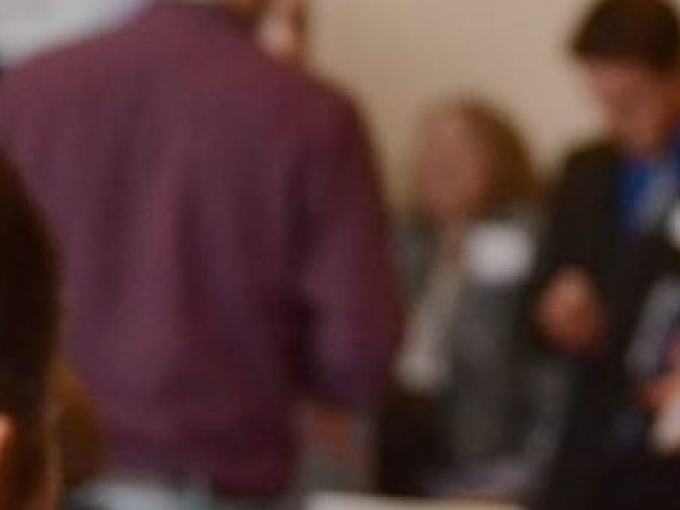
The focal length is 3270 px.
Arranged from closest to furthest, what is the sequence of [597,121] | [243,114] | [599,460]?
[243,114]
[599,460]
[597,121]

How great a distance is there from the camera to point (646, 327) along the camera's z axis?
5719 mm

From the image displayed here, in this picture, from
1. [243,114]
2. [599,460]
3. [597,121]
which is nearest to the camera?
[243,114]

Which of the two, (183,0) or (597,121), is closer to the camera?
(183,0)

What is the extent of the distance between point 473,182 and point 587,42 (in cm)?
197

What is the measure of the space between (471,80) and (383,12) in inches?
12.2

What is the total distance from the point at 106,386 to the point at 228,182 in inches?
13.1

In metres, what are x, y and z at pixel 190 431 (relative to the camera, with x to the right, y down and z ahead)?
(-0.20, 0.23, 4.29)

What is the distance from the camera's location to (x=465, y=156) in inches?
318

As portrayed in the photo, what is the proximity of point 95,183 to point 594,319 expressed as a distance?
1915 millimetres

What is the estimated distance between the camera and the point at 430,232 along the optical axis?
8.20m

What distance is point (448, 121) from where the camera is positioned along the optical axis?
8116 millimetres

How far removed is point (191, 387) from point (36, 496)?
300 centimetres

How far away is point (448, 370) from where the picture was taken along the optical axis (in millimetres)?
7900

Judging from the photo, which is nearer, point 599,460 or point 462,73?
point 599,460

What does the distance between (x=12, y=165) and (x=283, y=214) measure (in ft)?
9.77

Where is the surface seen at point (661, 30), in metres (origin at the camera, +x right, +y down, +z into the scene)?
(0.59, -0.42, 6.03)

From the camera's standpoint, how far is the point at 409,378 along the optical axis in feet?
26.2

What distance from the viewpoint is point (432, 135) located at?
817cm

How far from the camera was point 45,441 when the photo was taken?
1.34 metres

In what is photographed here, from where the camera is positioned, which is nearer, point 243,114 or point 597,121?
point 243,114

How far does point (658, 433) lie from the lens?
5.20 metres

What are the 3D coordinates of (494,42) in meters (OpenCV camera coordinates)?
(0.41, -0.56, 8.62)
